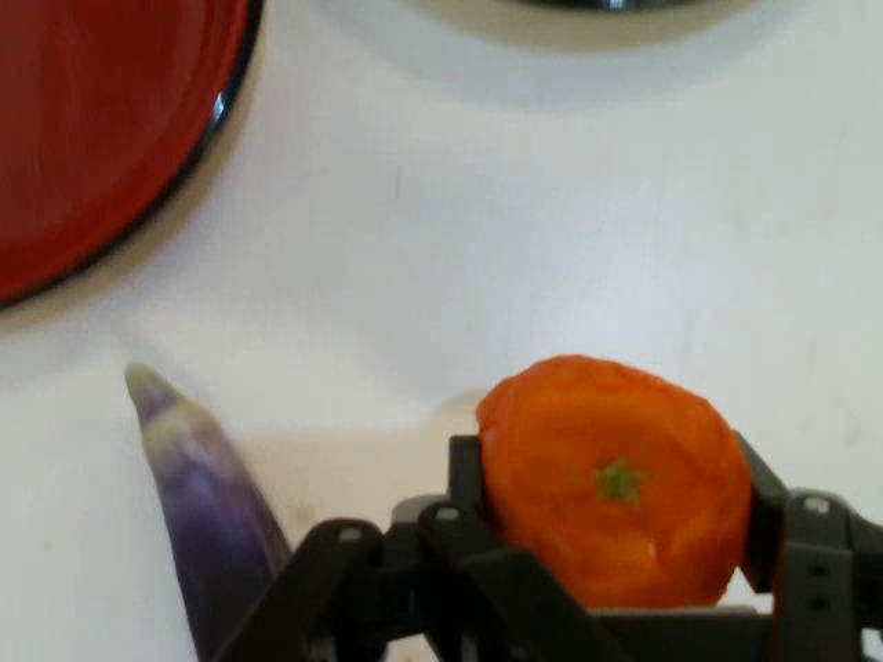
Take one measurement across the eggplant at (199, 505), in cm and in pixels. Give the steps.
Actual size ≈ 3.0 cm
Opposite edges: (164, 515), (258, 490)
Size in pixels = √((258 − 164)² + (515 − 490)²) = 97 px
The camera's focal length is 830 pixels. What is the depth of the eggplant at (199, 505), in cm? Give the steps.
Depth = focal length × actual size ÷ size in pixels = 830 × 3.0 ÷ 97 = 25.7 cm
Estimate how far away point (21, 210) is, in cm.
28.8
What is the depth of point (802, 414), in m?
0.287
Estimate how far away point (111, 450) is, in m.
0.290
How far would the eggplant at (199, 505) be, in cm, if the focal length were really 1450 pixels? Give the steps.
Depth = focal length × actual size ÷ size in pixels = 1450 × 3.0 ÷ 97 = 44.8 cm
